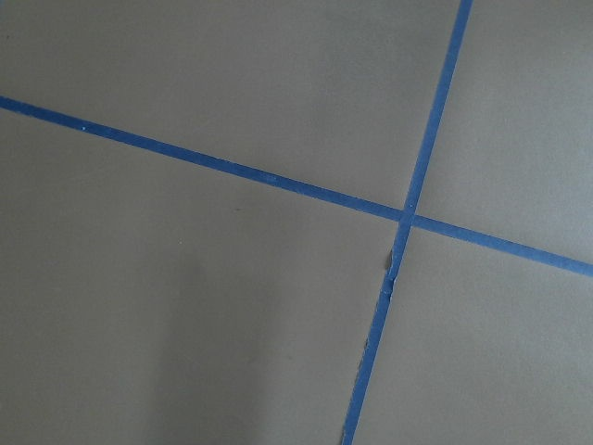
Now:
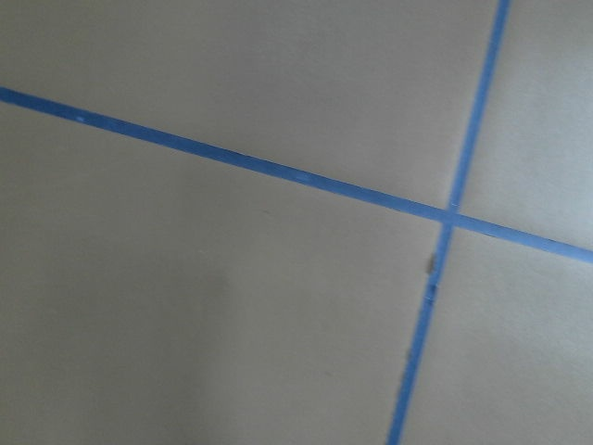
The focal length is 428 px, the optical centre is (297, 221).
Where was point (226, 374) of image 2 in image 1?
[197, 352]
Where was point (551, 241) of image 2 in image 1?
[509, 242]
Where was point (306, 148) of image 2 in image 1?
[274, 153]
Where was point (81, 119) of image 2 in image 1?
[84, 128]
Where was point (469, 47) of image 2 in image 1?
[428, 62]
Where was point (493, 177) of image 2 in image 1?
[450, 181]
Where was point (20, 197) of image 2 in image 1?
[32, 193]
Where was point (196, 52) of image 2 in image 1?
[181, 71]
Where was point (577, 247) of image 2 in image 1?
[536, 249]
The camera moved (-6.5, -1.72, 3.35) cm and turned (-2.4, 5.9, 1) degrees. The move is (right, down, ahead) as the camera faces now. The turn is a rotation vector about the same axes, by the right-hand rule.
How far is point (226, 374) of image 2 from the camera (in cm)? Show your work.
In image 1: (197, 352)
Lens distortion: small
Corrected for the turn = (197, 352) rotated by (2.4, -5.9, -1) degrees = (153, 338)
Disparity in x = 153 - 226 = -73 px
Pixels from centre = 153 - 297 = -144 px
Depth = (focal length * move right - pixels from centre * move ahead) / disparity = (428 * (-6.5) - (-144) * 3.35) / (-73) = (-2782 - (-482.4)) / (-73) = -2299.6 / (-73) = 31.5 cm
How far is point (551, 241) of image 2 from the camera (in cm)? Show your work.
In image 1: (509, 242)
Lens distortion: small
Corrected for the turn = (509, 242) rotated by (2.4, -5.9, -1) degrees = (457, 220)
Disparity in x = 457 - 551 = -94 px
Pixels from centre = 457 - 297 = 160 px
Depth = (focal length * move right - pixels from centre * move ahead) / disparity = (428 * (-6.5) - 160 * 3.35) / (-94) = (-2782 - 536) / (-94) = -3318 / (-94) = 35.3 cm
